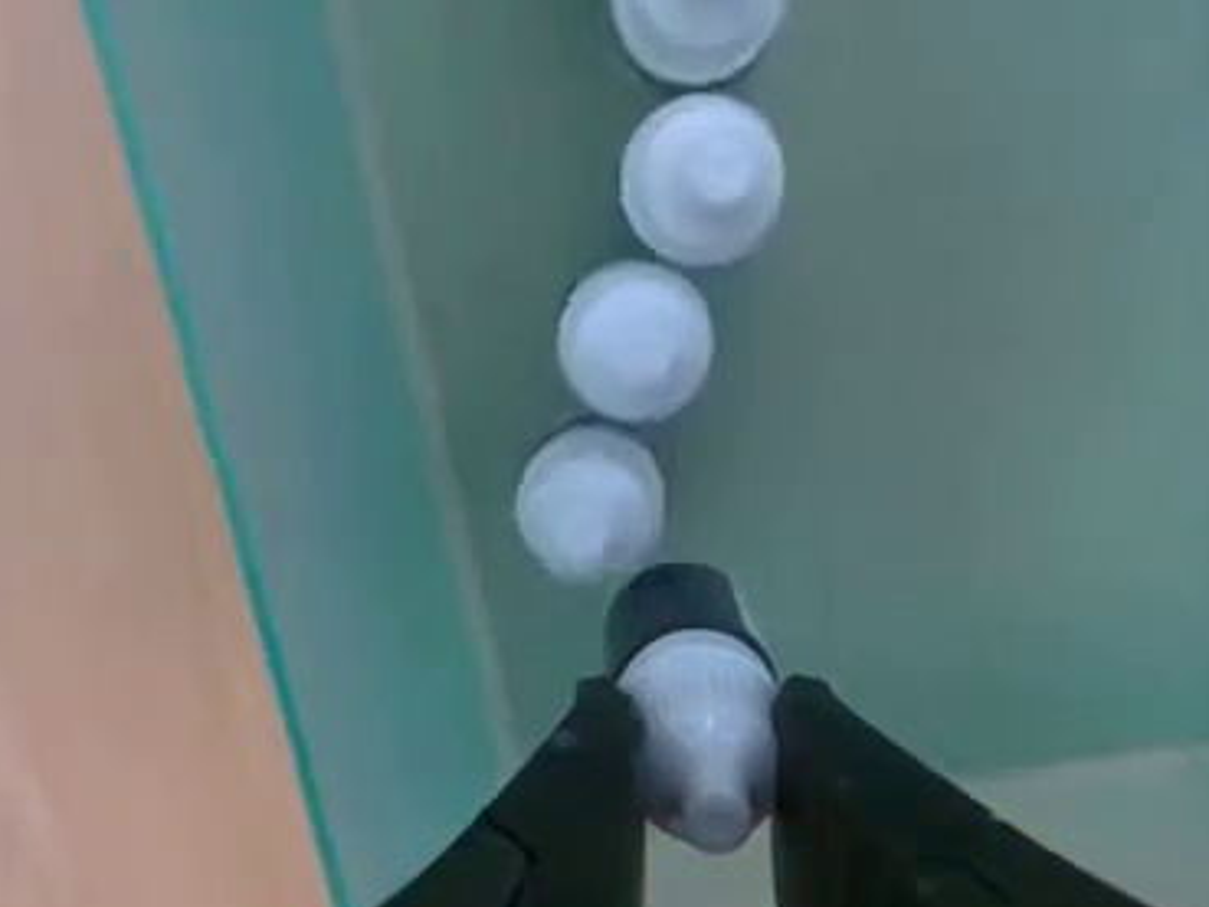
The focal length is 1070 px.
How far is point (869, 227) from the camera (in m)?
0.147
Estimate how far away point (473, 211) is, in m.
0.147
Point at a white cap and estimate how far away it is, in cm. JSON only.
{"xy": [637, 319], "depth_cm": 12.9}
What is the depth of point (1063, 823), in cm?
17.7
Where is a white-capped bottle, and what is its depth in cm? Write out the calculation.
Position in the image: (702, 171)
Edge pixels: (620, 180), (781, 180)
Size in pixels = 781 − 620 = 161 px
True size ≈ 1.9 cm
Depth = focal length × true size / size in pixels = 1070 × 1.9 / 161 = 12.6 cm
